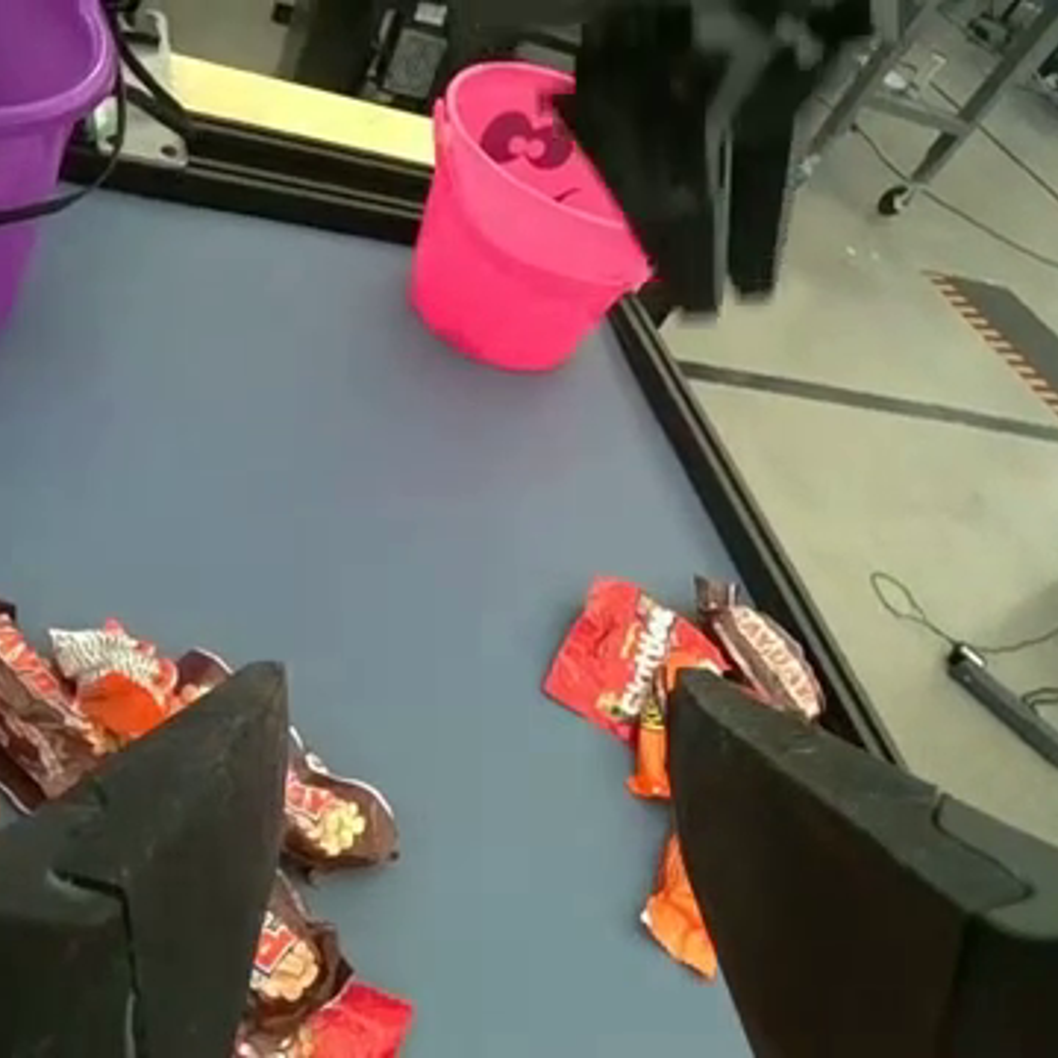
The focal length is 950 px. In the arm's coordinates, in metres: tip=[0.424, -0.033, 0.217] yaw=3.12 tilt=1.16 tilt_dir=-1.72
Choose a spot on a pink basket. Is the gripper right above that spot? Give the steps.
Pink basket: at (521, 251)
Spot straight below the gripper: below the picture
Error right in the picture ≈ 0.093 m
Error up in the picture ≈ 0.376 m
Picture right, in the arm's axes = (cos(yaw), sin(yaw)) = (cos(3.12), sin(3.12)) = (-1.000, 0.022)
Picture up, in the arm's axes = (-sin(yaw), cos(yaw)) = (-0.022, -1.000)
Move = error right × picture right + error up × picture up = 0.093 × (-1.000, 0.022) + 0.376 × (-0.022, -1.000) = (-0.101, -0.374) m
Goal = tip + move = (0.424, -0.033) + (-0.101, -0.374) = (0.323, -0.407) m
Distance to move = √((-0.101)² + (-0.374)²) = 0.387 m
Lined up (within 0.02 m)? 0.387 ≥ 0.02, so no
